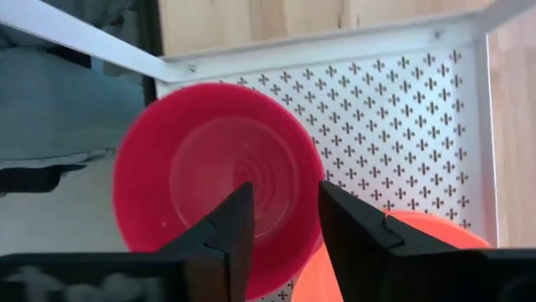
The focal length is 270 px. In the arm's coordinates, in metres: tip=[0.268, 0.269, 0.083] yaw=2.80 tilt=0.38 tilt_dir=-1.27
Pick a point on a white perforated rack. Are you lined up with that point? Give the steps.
White perforated rack: at (402, 117)
Spot straight below the gripper: (305, 175)
Gap right in the picture ≈ 0.061 m
Gap up in the picture ≈ 0.035 m
Picture right, in the arm's axes = (cos(yaw), sin(yaw)) = (cos(2.80), sin(2.80)) = (-0.942, 0.335)
Picture up, in the arm's axes = (-sin(yaw), cos(yaw)) = (-0.335, -0.942)
Move = gap right · picture right + gap up · picture up = 0.061 · (-0.942, 0.335) + 0.035 · (-0.335, -0.942) = (-0.069, -0.013) m
Goal = tip + move = (0.268, 0.269) + (-0.069, -0.013) = (0.199, 0.256) m
Distance to move = √((-0.069)² + (-0.013)²) = 0.070 m
Lined up (within 0.02 m)? 0.070 ≥ 0.02, so no
